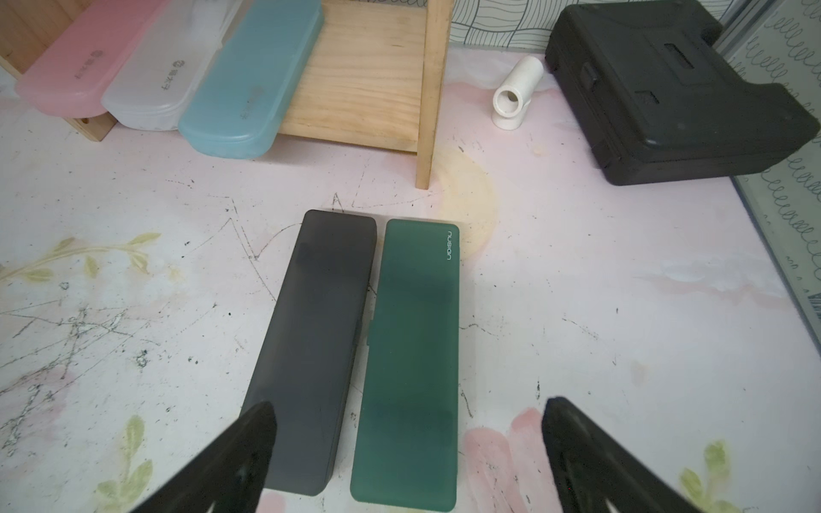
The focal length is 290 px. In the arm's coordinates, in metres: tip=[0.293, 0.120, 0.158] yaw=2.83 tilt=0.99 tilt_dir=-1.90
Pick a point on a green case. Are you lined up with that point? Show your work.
Green case: at (406, 439)
Going straight down, the gripper lands at: (403, 422)
Gap right in the image: about 0.002 m
Gap up in the image: about -0.009 m
Image right, in the arm's axes = (cos(yaw), sin(yaw)) = (cos(2.83), sin(2.83)) = (-0.952, 0.307)
Image up, in the arm's axes = (-sin(yaw), cos(yaw)) = (-0.307, -0.952)
Move = gap right * image right + gap up * image up = 0.002 * (-0.952, 0.307) + (-0.009) * (-0.307, -0.952) = (0.001, 0.009) m
New position = tip + move = (0.293, 0.120) + (0.001, 0.009) = (0.294, 0.129) m
Length of the move = sqrt(0.001^2 + 0.009^2) = 0.009 m
Lined up (within 0.02 m)? 0.009 < 0.02, so yes
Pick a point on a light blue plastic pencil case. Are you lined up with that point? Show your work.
Light blue plastic pencil case: at (232, 118)
Going straight down, the gripper lands at: (403, 422)
Gap right in the image: about -0.145 m
Gap up in the image: about 0.203 m
Image right, in the arm's axes = (cos(yaw), sin(yaw)) = (cos(2.83), sin(2.83)) = (-0.952, 0.307)
Image up, in the arm's axes = (-sin(yaw), cos(yaw)) = (-0.307, -0.952)
Move = gap right * image right + gap up * image up = -0.145 * (-0.952, 0.307) + 0.203 * (-0.307, -0.952) = (0.076, -0.238) m
New position = tip + move = (0.293, 0.120) + (0.076, -0.238) = (0.369, -0.118) m
Length of the move = sqrt(0.076^2 + (-0.238)^2) = 0.250 m
Lined up (within 0.02 m)? 0.250 >= 0.02, so no
